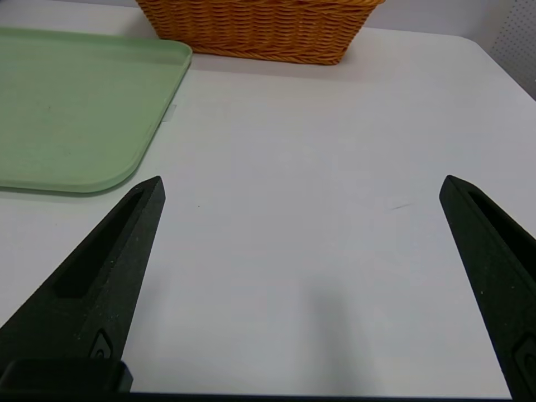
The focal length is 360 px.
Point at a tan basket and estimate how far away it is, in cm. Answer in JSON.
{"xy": [297, 31], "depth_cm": 40.9}
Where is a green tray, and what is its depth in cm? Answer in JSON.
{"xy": [39, 104], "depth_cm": 32.6}
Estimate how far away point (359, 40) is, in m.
0.53
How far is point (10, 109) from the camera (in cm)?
31.4
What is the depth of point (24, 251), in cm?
21.0
